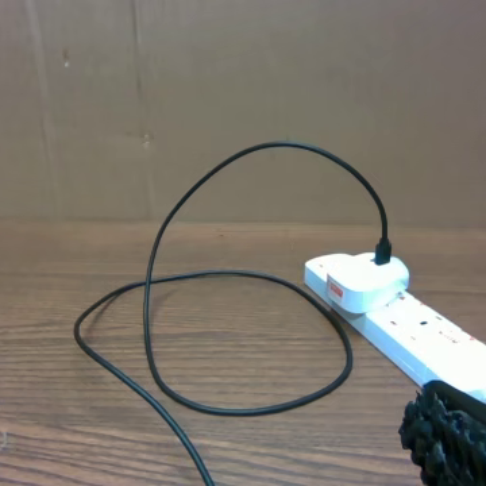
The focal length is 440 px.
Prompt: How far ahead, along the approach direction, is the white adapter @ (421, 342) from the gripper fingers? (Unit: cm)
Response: around 20.9 centimeters

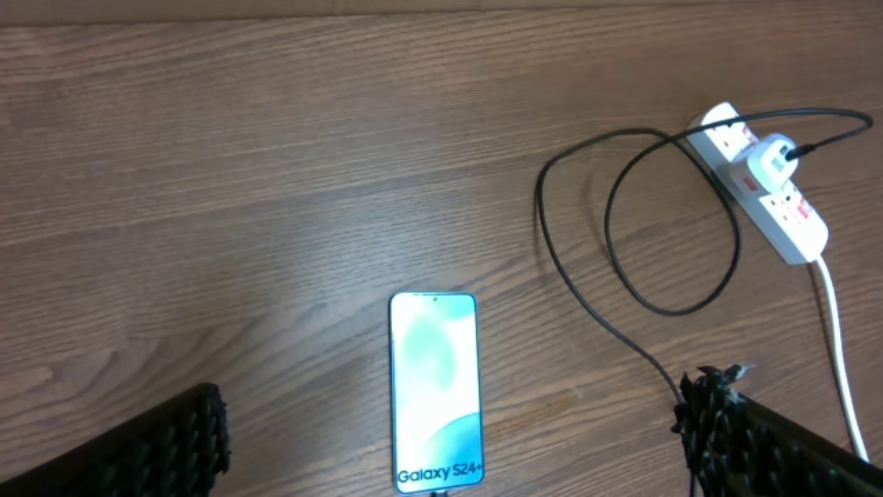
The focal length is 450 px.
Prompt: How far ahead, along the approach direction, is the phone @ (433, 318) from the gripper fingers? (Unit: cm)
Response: around 24.5 centimeters

